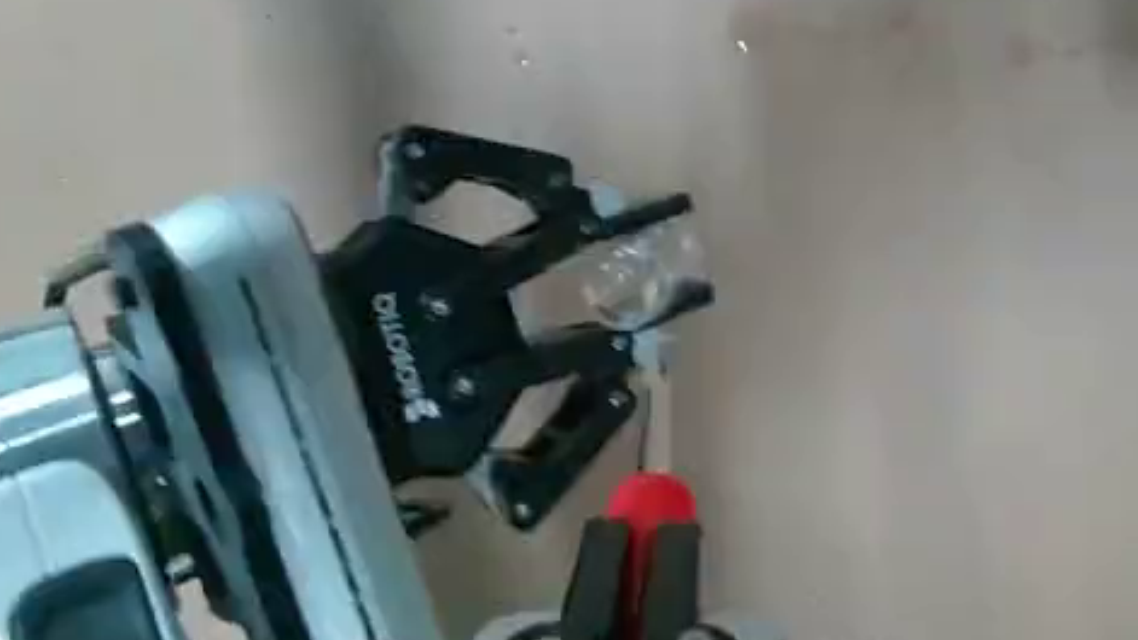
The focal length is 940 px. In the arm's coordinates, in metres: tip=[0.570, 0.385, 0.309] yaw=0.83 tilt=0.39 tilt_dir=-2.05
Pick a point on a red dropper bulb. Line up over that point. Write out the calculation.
Red dropper bulb: pixel (648, 501)
Going straight down, the gripper lands at: (931, 221)
Gap right in the picture ≈ 0.000 m
Gap up in the picture ≈ 0.011 m (measured in the arm's xy plane; from this camera angle, the point appears below the landing spot)
Picture right, in the arm's axes = (cos(yaw), sin(yaw)) = (cos(0.83), sin(0.83)) = (0.675, 0.738)
Picture up, in the arm's axes = (-sin(yaw), cos(yaw)) = (-0.738, 0.675)
Move = gap right × picture right + gap up × picture up = 0.000 × (0.675, 0.738) + 0.011 × (-0.738, 0.675) = (-0.008, 0.007) m
Goal = tip + move = (0.570, 0.385) + (-0.008, 0.007) = (0.562, 0.392) m
Length of the move = √((-0.008)² + 0.007²) = 0.011 m
Already lined up (within 0.02 m)? 0.011 < 0.02, so yes
